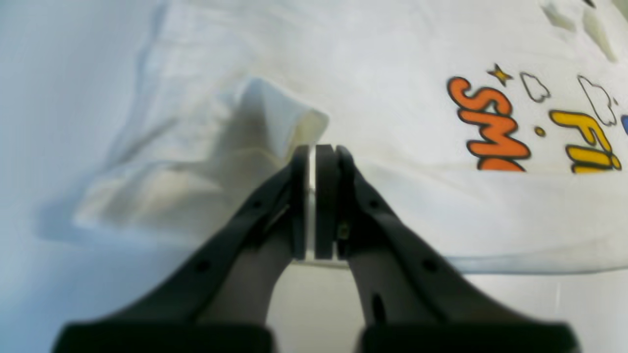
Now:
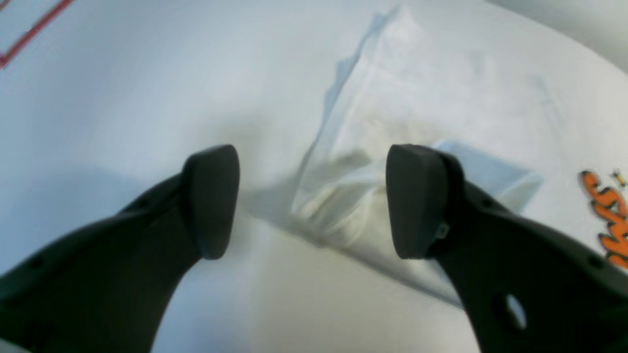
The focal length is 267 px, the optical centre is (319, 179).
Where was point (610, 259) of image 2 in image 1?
[485, 164]
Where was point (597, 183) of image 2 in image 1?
[467, 87]
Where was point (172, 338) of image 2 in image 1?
out of view
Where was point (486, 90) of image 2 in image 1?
[344, 11]
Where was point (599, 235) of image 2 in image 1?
[469, 142]
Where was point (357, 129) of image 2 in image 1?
[183, 94]
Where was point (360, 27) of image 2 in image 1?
out of view
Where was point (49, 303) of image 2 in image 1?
on the gripper
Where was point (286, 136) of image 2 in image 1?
[90, 125]
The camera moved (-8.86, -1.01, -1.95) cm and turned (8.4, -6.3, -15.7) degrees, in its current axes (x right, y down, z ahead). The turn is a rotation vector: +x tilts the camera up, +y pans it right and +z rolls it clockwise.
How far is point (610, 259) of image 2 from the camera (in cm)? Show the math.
Same point in image 1: (485, 164)
Lens distortion: too large to triangulate
Estimated depth ≈ 20.6 cm
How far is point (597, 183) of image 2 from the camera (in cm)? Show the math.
Same point in image 1: (467, 87)
Lens distortion: too large to triangulate
Estimated depth ≈ 24.6 cm
